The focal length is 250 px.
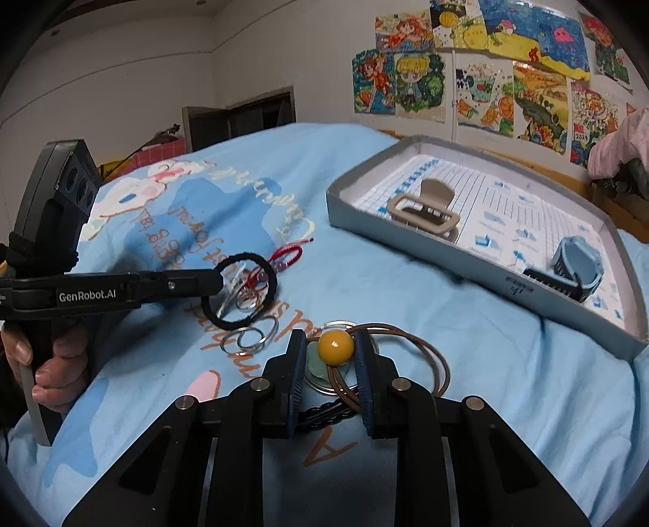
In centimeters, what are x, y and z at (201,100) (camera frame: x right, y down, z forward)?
(-121.0, -167.9, 175.5)

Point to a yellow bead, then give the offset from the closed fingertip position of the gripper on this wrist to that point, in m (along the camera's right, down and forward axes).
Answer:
(335, 345), offset (0.003, -0.005, -0.024)

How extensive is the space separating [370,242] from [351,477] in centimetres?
17.8

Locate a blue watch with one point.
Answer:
(578, 260)

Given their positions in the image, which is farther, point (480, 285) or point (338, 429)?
point (480, 285)

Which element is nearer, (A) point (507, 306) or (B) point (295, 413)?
(B) point (295, 413)

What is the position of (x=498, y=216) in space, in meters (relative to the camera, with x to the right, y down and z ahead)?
(0.188, -0.063, 0.222)

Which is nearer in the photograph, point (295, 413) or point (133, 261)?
point (295, 413)

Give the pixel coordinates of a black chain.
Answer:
(325, 410)

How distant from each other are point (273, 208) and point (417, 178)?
0.178 meters

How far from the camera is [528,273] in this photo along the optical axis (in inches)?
5.10

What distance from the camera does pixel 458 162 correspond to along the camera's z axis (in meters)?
0.314

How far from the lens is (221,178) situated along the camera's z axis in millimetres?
274

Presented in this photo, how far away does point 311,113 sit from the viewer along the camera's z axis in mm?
1291

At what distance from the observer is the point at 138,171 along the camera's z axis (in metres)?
0.361

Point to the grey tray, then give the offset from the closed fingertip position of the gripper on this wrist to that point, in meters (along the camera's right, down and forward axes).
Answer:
(479, 264), offset (0.104, -0.043, 0.021)

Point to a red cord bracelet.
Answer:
(288, 256)

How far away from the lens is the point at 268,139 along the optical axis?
39.8 centimetres

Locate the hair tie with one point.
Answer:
(209, 311)

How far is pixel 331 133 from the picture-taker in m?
0.350

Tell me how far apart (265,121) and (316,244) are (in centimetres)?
188.3

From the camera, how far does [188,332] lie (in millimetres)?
139

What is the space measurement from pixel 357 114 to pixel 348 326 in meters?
1.311
